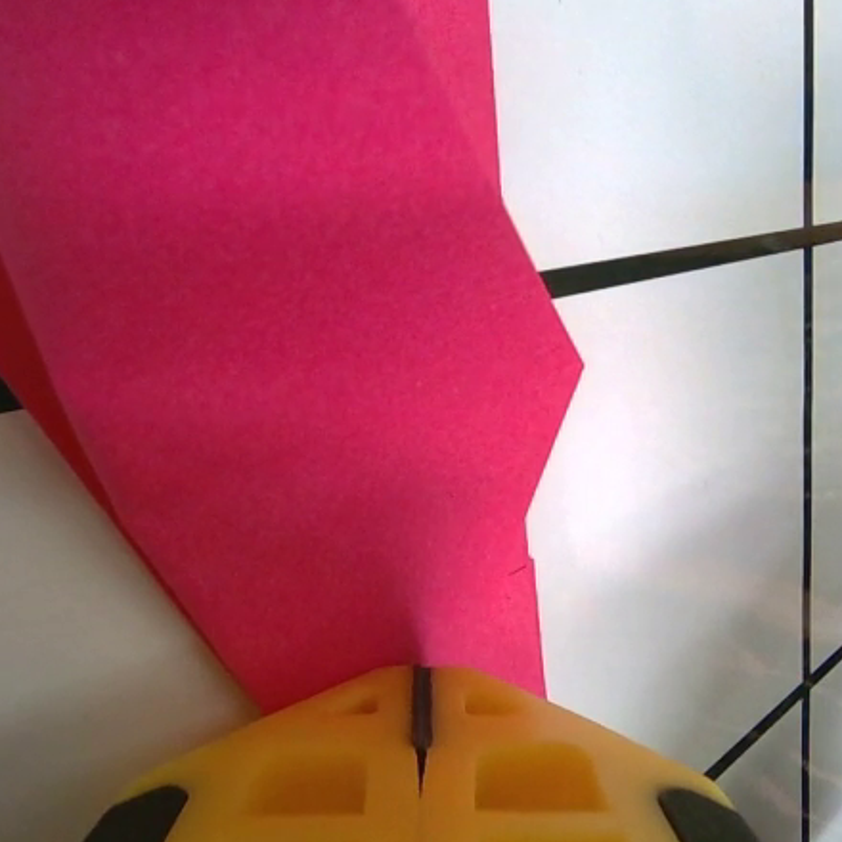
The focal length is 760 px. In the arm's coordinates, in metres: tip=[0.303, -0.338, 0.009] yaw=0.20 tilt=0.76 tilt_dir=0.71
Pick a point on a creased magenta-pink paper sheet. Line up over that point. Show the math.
Creased magenta-pink paper sheet: at (194, 192)
Where the gripper would land: (406, 694)
Error right in the picture ≈ -0.029 m
Error up in the picture ≈ 0.058 m
Picture right, in the arm's axes = (cos(yaw), sin(yaw)) = (cos(0.20), sin(0.20)) = (0.980, 0.199)
Picture up, in the arm's axes = (-sin(yaw), cos(yaw)) = (-0.199, 0.980)
Move = error right × picture right + error up × picture up = -0.029 × (0.980, 0.199) + 0.058 × (-0.199, 0.980) = (-0.040, 0.051) m
Target = tip + move = (0.303, -0.338) + (-0.040, 0.051) = (0.263, -0.287) m
Distance to move = √((-0.040)² + 0.051²) = 0.065 m
Lined up before moving (within 0.02 m)? 0.065 ≥ 0.02, so no
